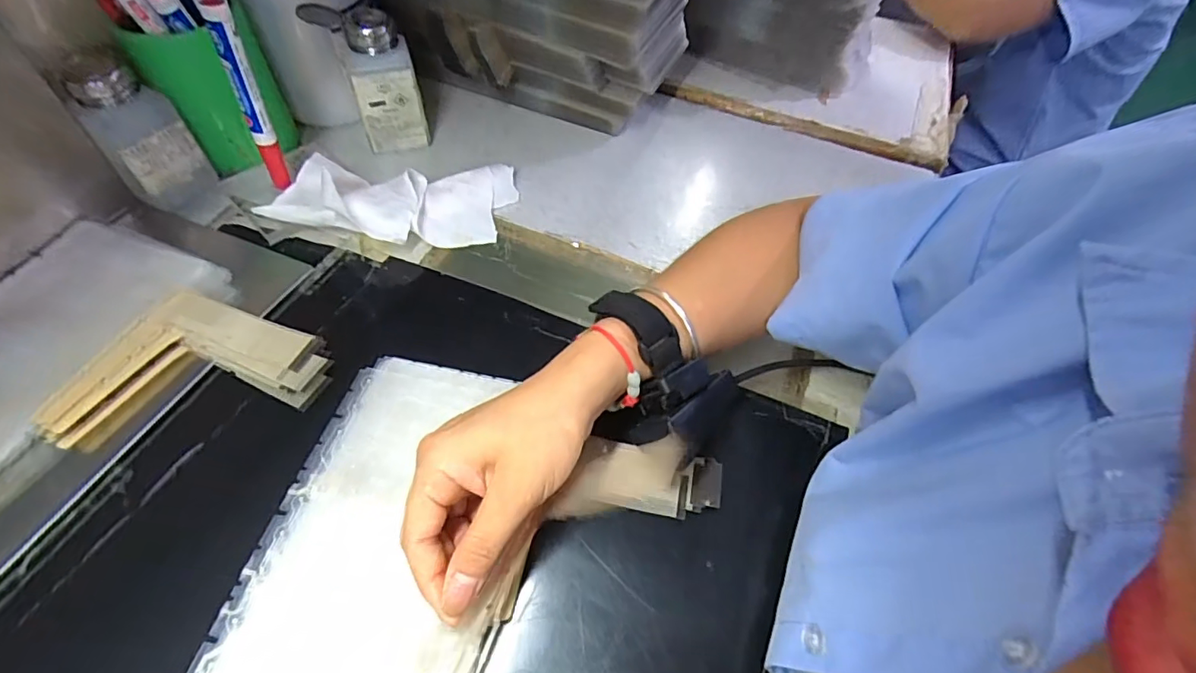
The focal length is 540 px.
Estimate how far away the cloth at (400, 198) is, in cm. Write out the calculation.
Endpoints: (251, 209), (494, 224)
Actual size ≈ 19.3 cm
Size in pixels = √((494 − 251)² + (224 − 209)²) = 243 px
Distance from the camera = focal length × actual size / size in pixels = 540 × 19.3 / 243 = 42.9 cm
